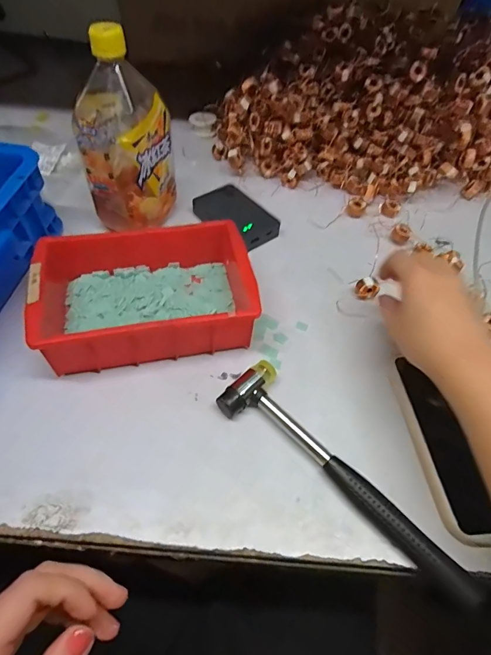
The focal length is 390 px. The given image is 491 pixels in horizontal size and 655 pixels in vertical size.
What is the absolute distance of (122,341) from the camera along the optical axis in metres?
0.34

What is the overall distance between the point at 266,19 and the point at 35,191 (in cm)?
56.4

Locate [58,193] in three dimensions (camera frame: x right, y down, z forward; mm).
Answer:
(-252, -180, 525)

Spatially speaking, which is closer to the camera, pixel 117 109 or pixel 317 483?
pixel 317 483

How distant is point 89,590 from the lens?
230 mm

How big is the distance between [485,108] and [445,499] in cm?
51.4

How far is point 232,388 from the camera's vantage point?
0.35 meters

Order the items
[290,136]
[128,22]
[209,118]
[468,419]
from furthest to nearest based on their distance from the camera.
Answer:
[128,22] > [209,118] > [290,136] > [468,419]

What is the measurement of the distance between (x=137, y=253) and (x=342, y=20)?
45.5 cm

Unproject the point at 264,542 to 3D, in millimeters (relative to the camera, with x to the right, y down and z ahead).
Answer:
(14, 163, 295)

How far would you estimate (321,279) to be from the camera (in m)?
0.46

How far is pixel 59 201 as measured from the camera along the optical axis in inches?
20.38

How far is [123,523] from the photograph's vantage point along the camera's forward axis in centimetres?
29.8

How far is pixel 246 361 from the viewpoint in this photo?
39.0 cm

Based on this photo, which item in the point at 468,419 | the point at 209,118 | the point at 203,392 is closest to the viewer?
the point at 468,419

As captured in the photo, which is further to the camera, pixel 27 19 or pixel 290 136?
pixel 27 19

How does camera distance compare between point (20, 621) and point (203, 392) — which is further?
point (203, 392)

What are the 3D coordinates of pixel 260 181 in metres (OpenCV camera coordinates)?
(0.022, -0.214, 0.569)

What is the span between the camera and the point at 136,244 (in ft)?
1.32

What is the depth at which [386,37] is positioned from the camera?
0.55 metres

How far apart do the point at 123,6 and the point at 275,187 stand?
447 mm

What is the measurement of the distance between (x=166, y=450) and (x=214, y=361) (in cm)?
9.5

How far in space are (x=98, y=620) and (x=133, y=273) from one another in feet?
1.01
